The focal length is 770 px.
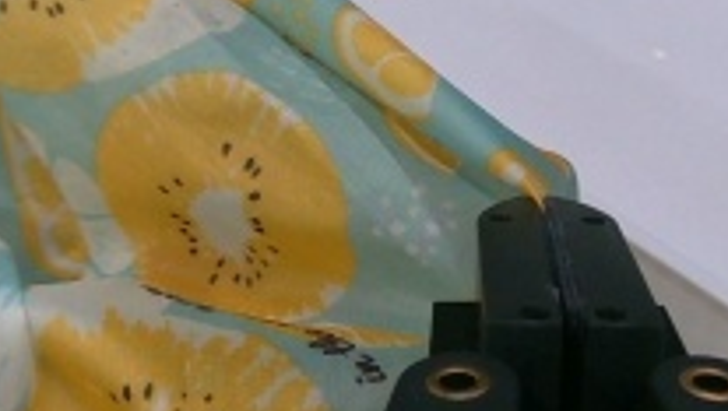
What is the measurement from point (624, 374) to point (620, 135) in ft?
0.62

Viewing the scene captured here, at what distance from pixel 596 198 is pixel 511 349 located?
168mm

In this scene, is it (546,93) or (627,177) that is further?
(546,93)

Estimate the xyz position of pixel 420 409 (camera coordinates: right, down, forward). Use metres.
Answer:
(0.005, 0.018, 0.066)

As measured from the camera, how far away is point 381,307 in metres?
0.13

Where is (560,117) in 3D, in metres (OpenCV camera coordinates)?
(0.068, -0.030, 0.257)

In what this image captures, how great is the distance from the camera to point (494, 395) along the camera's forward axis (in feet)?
0.22

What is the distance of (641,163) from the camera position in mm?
237

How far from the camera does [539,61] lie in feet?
0.91

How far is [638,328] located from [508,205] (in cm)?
3.8

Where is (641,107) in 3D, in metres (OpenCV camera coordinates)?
(0.096, -0.034, 0.254)

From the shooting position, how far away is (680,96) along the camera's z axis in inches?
9.98

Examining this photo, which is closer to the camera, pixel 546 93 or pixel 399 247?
pixel 399 247

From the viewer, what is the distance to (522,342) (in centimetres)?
7.5

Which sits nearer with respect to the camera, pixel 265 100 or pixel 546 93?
pixel 265 100

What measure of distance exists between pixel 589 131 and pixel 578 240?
16.9 centimetres

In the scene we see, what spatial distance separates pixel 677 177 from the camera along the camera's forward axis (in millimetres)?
231

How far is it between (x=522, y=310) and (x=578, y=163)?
175 mm

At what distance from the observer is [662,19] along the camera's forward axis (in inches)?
11.10

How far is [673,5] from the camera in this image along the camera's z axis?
11.31 inches

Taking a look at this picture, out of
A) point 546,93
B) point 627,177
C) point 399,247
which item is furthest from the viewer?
point 546,93

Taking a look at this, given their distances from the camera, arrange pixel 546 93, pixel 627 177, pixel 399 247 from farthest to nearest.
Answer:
pixel 546 93, pixel 627 177, pixel 399 247
